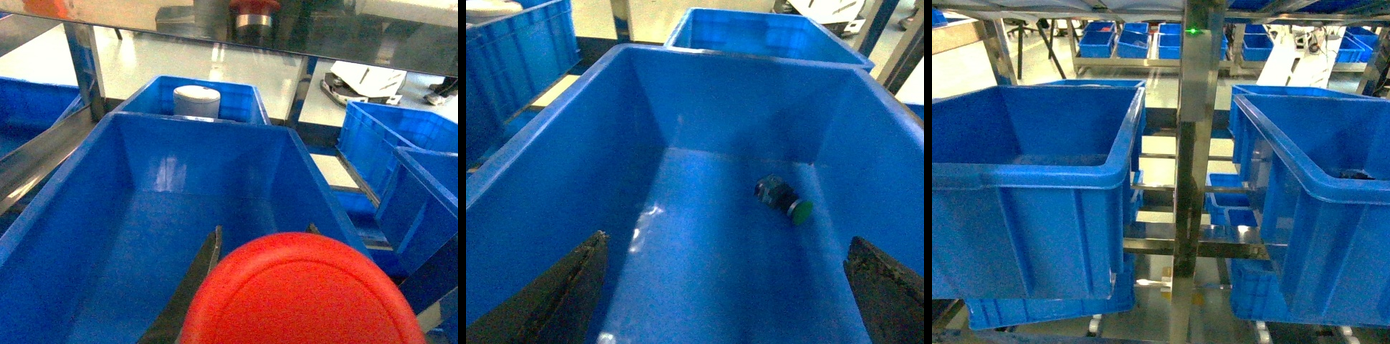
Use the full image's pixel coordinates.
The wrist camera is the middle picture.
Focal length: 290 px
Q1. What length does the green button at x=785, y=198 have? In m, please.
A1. 0.083 m

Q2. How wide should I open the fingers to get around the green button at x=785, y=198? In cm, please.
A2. 3.8 cm

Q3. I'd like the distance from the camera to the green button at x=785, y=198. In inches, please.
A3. 15.4 in

